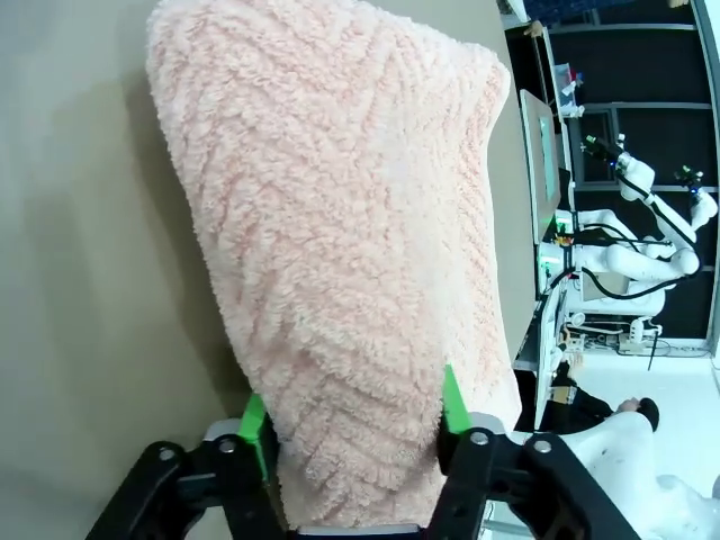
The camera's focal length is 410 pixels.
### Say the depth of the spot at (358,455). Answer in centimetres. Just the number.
11.1

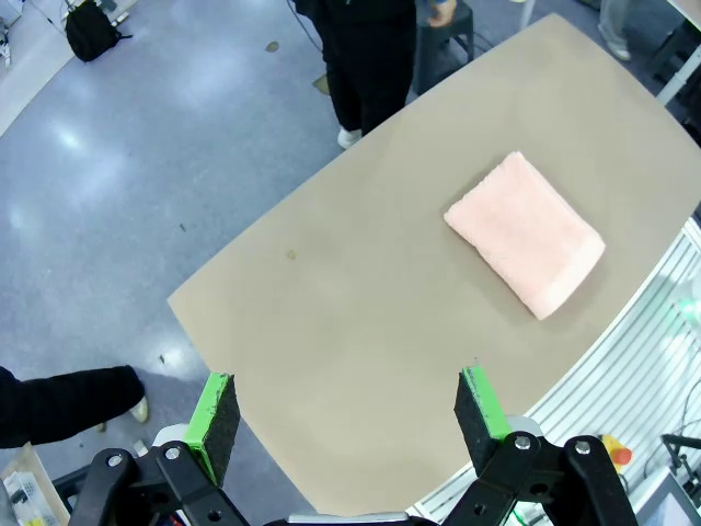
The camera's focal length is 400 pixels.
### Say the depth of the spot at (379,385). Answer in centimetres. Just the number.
67.0

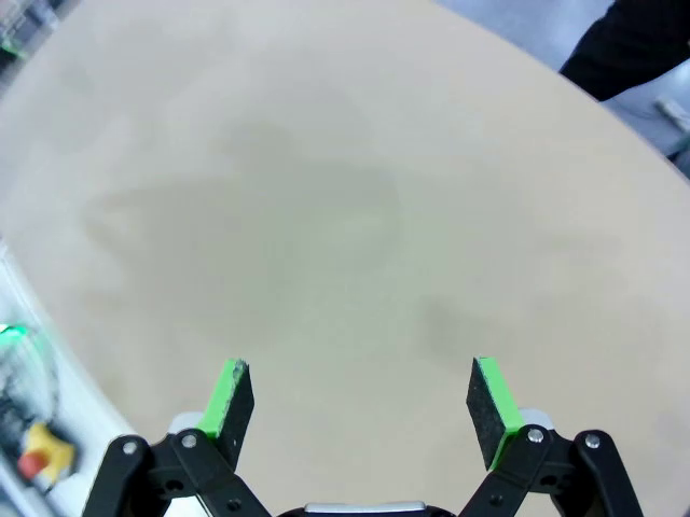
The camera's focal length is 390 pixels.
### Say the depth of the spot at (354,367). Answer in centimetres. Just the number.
33.6

